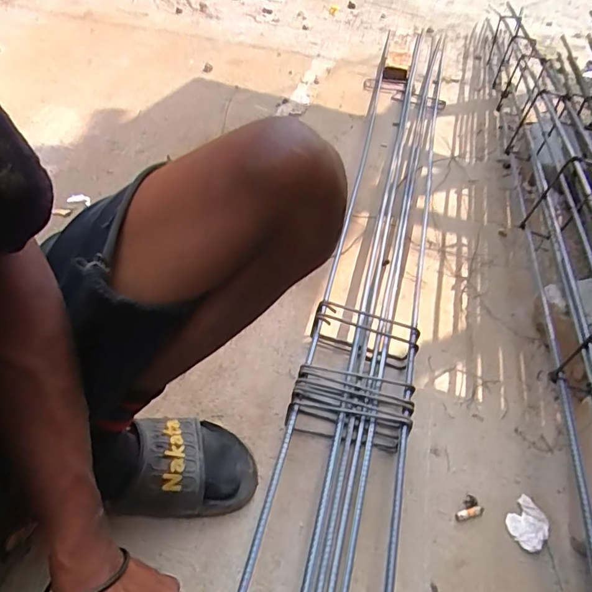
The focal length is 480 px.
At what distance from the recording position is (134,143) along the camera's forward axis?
1.107 m

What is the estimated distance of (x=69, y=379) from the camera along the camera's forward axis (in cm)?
32.7

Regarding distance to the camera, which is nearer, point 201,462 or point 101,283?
point 101,283

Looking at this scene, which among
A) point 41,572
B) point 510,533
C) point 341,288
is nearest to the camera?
point 41,572

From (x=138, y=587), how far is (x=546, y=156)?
1131 mm

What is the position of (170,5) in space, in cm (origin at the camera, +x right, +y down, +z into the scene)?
(-51.8, -119.6, 196.1)

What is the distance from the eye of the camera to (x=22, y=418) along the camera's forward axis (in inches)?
12.52

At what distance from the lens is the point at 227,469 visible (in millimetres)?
541

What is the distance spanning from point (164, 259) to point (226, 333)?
96mm

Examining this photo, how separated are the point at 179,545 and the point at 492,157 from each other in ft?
3.625

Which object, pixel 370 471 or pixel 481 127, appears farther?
pixel 481 127

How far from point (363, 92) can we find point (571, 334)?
952 mm

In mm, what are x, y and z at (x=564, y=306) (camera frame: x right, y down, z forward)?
(411, 16, 730)

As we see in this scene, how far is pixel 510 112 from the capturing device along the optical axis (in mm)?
1306

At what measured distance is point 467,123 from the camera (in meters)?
1.397

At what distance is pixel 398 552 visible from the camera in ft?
1.741

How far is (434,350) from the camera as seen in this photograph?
2.420 feet

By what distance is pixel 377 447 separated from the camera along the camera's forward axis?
0.612m

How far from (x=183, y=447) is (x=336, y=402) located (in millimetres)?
191

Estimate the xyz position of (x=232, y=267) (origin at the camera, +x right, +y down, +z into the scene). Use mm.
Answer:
(-44, -20, 336)

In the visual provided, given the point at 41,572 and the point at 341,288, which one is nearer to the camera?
the point at 41,572

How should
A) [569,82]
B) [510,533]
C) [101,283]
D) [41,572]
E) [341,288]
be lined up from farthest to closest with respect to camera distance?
[569,82]
[341,288]
[510,533]
[41,572]
[101,283]

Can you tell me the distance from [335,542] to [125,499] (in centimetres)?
23.1
